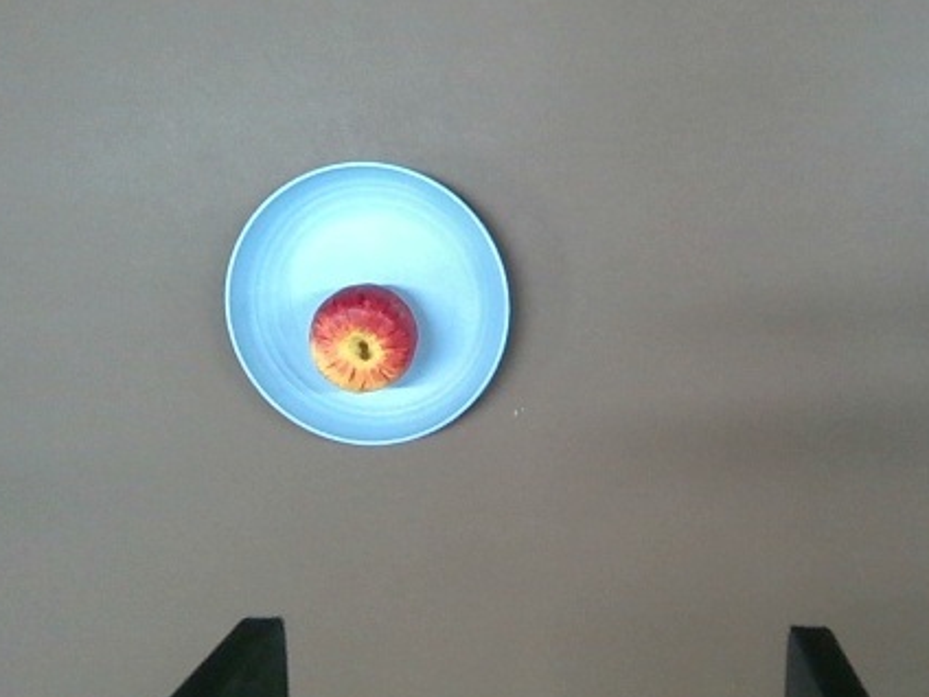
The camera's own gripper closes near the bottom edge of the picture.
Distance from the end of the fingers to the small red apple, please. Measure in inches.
16.7in
